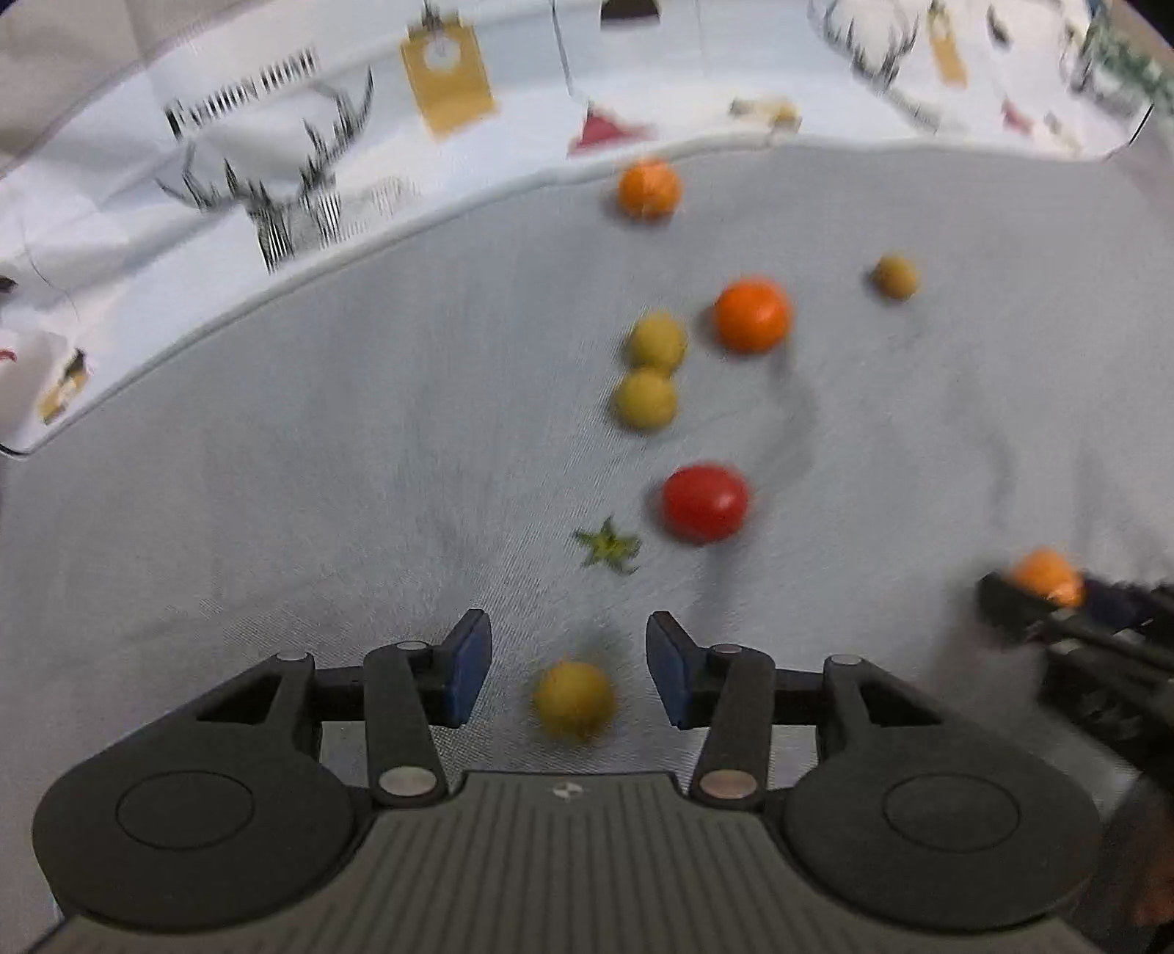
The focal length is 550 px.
How much jaw opening does the small yellow-green fruit at (573,698) require? Report lengths in cm. Just the number.
2.8

Compare the red tomato at (704,503) with the lone brownish-green fruit at (894,277): which one is closer to the camera?
red tomato

which of the small yellow-green fruit at (573,698) and the green calyx at (607,547) does the camera see from farther away
green calyx

Tell me how wide the red tomato at (704,503) is. Report lengths in cm. Just the number.
3.4

What distance is the grey cloth at (293,514) from the camera at? Report lengths in cm. Just the number.
22.1

